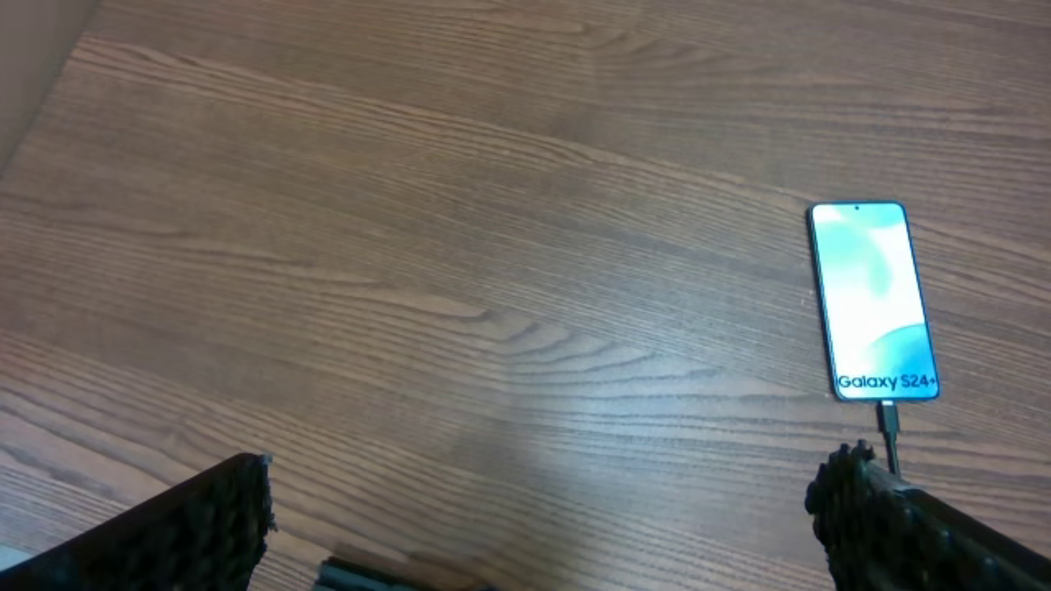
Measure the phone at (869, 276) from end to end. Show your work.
Actual size ~ 15.6 cm
Endpoints: (859, 203), (887, 399)
Size in the image = sqrt((887 - 859)**2 + (399 - 203)**2) = 198 px
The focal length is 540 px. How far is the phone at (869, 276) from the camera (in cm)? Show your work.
Distance = focal length * actual size / size in the image = 540 * 15.6 / 198 = 42.5 cm
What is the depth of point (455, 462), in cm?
39.7
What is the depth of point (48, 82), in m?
0.50
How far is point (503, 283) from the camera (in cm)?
43.0
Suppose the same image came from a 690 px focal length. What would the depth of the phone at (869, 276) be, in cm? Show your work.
Distance = focal length * actual size / size in the image = 690 * 15.6 / 198 = 54.4 cm
